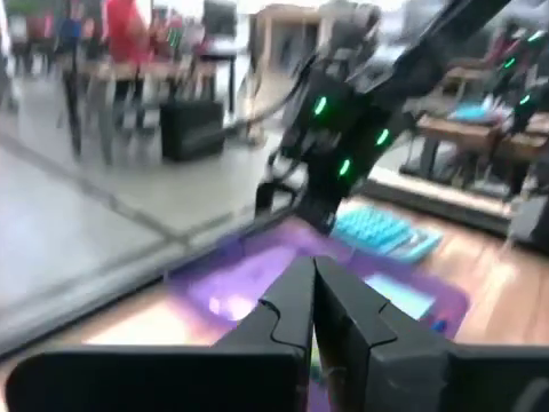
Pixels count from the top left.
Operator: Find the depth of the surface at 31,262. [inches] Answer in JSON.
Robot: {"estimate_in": 79.7}
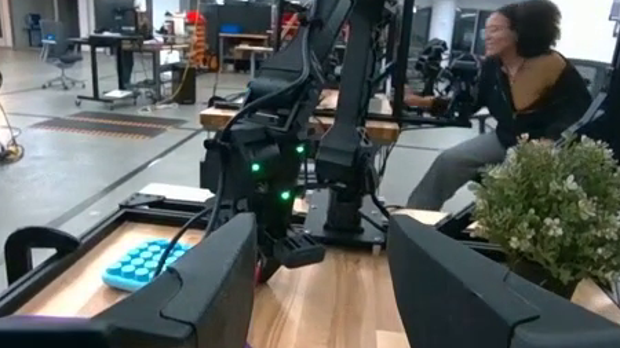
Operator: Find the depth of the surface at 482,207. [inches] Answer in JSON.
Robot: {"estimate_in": 21.4}
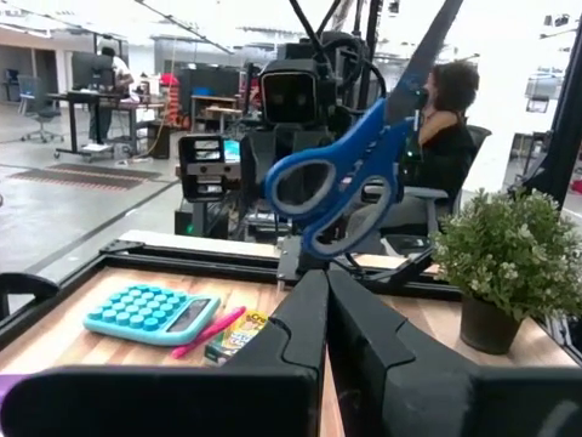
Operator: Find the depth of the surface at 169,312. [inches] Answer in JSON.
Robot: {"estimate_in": 20.6}
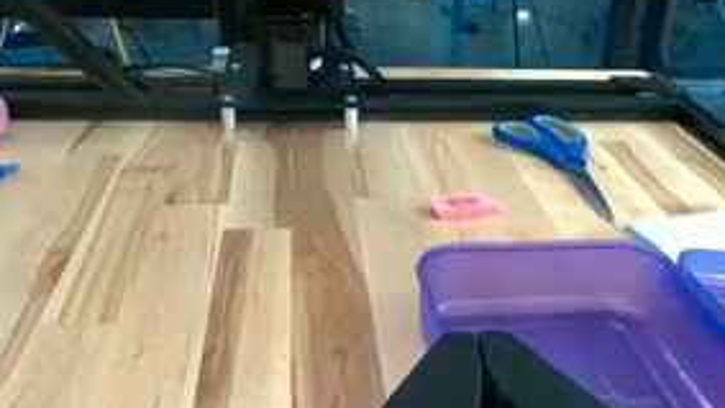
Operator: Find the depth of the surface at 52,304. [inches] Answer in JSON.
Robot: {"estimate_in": 17.8}
